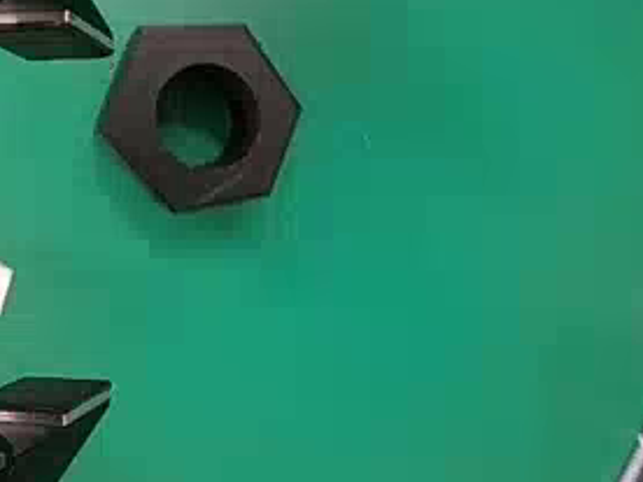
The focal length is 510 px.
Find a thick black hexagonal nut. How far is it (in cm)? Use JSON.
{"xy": [213, 52], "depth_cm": 23.7}
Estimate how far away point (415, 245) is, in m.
0.373
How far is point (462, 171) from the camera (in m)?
0.384
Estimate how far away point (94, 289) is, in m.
0.278
